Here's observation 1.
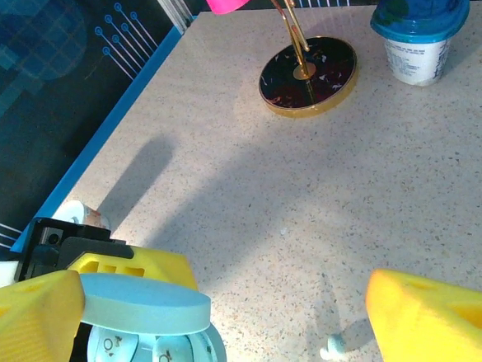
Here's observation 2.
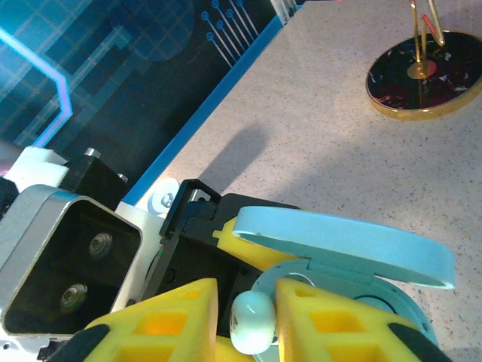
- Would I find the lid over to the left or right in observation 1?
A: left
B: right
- A
